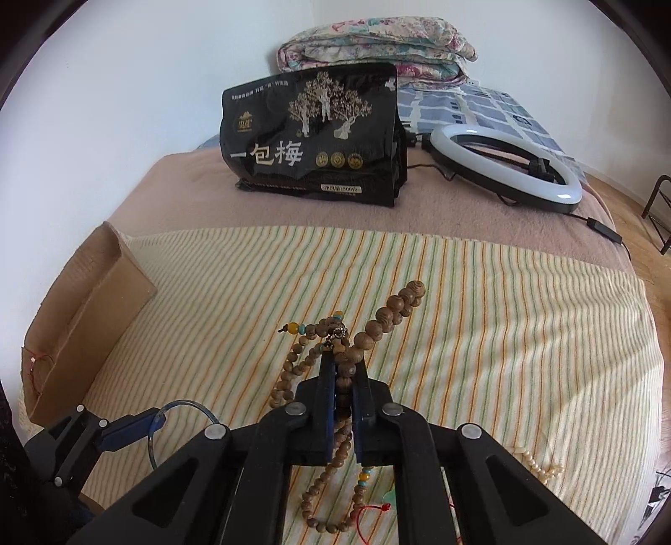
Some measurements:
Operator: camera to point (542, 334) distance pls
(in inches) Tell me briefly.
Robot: Roughly 6.0 inches.
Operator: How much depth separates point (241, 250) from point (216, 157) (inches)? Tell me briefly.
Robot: 7.5 inches behind.
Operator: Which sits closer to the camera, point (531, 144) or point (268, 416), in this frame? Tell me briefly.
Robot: Point (268, 416) sits closer.
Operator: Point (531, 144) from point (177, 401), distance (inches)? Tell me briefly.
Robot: 24.3 inches
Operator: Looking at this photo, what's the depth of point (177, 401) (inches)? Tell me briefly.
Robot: Estimated at 6.3 inches.
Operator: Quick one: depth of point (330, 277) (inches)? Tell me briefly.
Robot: Looks like 8.4 inches.
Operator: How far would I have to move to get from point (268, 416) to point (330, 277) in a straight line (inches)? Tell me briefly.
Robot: Estimated: 5.8 inches.
